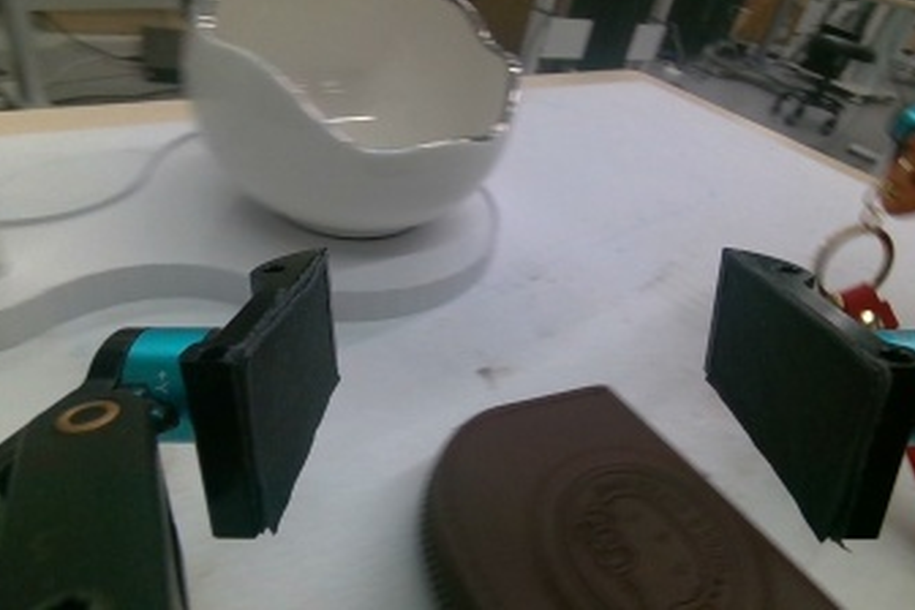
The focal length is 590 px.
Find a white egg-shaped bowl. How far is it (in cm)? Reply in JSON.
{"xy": [352, 77], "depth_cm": 30.1}
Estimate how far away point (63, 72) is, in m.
1.803
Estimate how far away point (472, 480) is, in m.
0.159
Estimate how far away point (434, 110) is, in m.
0.297
